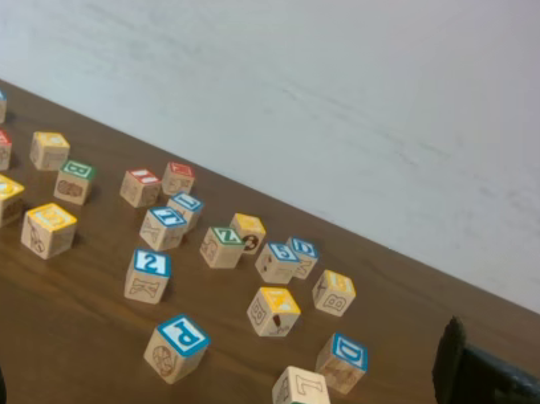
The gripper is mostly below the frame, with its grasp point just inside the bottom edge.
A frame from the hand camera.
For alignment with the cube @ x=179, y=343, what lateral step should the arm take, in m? left: 0.025 meters
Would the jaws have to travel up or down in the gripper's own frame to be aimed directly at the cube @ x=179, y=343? down
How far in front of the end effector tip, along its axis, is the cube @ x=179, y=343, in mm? 159 millimeters
